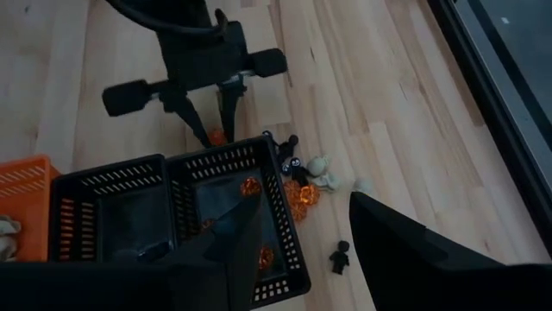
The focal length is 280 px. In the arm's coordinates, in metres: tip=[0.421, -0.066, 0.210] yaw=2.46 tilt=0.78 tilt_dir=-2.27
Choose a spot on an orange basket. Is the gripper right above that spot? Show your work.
Orange basket: pixel (28, 174)
Going straight down, the gripper lands at: (285, 254)
Offset right in the image ≈ -0.272 m
Offset up in the image ≈ 0.075 m
Image right, in the arm's axes = (cos(yaw), sin(yaw)) = (cos(2.46), sin(2.46)) = (-0.777, 0.630)
Image up, in the arm's axes = (-sin(yaw), cos(yaw)) = (-0.630, -0.777)
Move = offset right × image right + offset up × image up = -0.272 × (-0.777, 0.630) + 0.075 × (-0.630, -0.777) = (0.164, -0.230) m
Goal = tip + move = (0.421, -0.066) + (0.164, -0.230) = (0.585, -0.296) m
Length of the move = √(0.164² + (-0.230)²) = 0.282 m
Lined up (within 0.02 m)? 0.282 ≥ 0.02, so no
